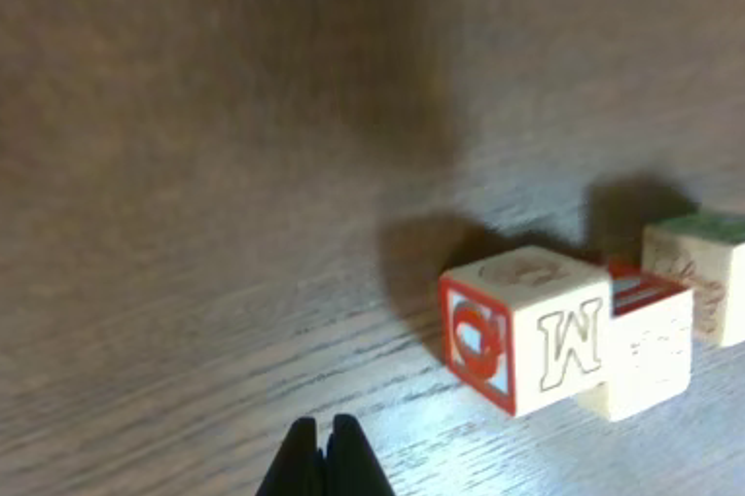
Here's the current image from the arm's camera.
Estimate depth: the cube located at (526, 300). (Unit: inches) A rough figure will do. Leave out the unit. 6
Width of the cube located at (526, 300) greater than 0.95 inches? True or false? True.
